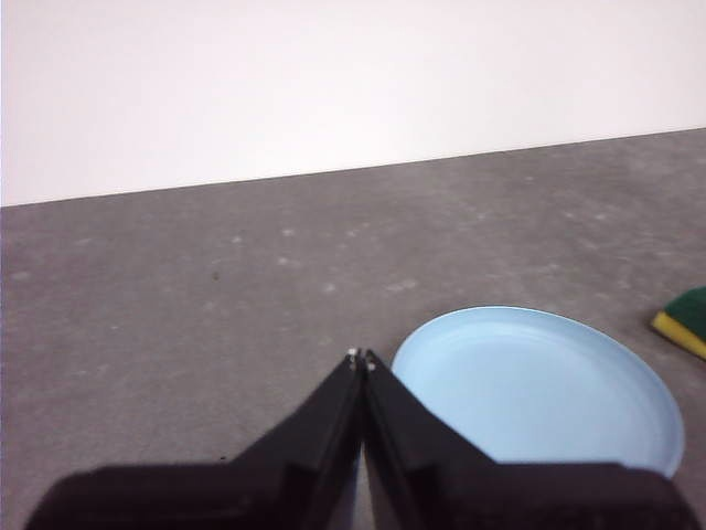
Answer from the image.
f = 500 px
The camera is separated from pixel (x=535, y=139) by 911 mm.
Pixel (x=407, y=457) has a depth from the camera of 79 mm.
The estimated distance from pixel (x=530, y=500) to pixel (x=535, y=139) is 943 mm.
